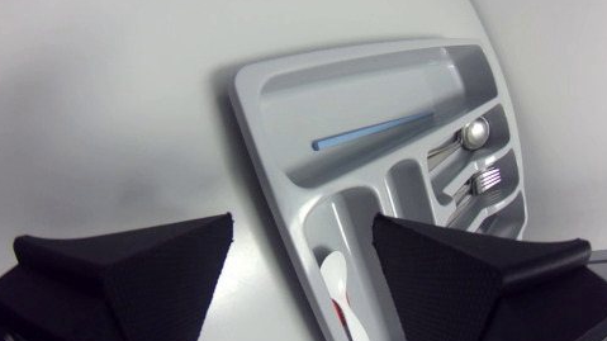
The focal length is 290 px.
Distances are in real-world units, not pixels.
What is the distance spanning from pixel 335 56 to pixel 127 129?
0.474 feet

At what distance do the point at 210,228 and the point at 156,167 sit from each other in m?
0.089

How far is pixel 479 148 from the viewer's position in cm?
33.8

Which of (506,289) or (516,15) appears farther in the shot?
(516,15)

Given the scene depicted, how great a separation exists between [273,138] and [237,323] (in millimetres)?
131

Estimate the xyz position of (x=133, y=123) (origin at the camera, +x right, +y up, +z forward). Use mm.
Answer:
(-103, 26, 151)

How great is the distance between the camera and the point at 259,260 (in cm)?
18.5

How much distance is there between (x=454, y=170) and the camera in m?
0.303

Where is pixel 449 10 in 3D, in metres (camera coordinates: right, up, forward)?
(0.257, 0.275, 0.402)

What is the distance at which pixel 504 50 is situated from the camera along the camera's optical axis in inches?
19.90

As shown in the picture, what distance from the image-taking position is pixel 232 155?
0.604 feet

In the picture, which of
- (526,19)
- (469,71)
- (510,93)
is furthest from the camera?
(510,93)

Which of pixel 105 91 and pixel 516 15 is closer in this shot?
pixel 105 91

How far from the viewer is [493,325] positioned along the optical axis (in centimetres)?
4.4

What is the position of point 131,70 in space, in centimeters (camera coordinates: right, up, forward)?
(-11.0, 6.1, 15.1)

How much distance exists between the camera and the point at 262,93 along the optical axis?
0.185 m

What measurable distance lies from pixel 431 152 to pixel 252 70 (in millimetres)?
219

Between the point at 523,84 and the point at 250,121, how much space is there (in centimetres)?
66.8

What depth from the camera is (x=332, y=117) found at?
229 millimetres

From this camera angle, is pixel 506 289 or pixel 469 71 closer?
pixel 506 289

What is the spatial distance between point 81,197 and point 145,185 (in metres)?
0.042

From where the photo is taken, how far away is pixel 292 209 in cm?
16.6

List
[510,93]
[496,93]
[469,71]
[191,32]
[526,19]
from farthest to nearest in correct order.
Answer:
[510,93], [526,19], [469,71], [496,93], [191,32]
